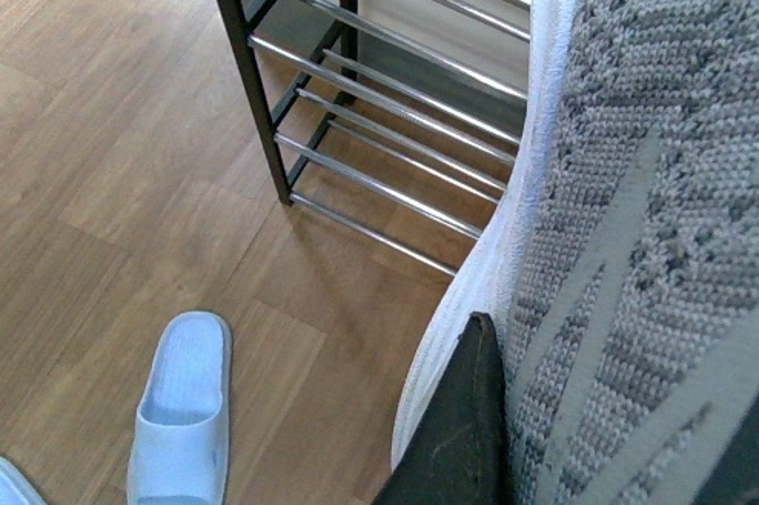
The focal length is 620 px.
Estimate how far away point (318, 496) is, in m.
0.600
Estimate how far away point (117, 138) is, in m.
0.733
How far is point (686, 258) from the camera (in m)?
0.064
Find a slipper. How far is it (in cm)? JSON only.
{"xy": [178, 458], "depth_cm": 58.2}
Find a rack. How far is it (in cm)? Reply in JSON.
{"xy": [340, 120], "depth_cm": 77.7}
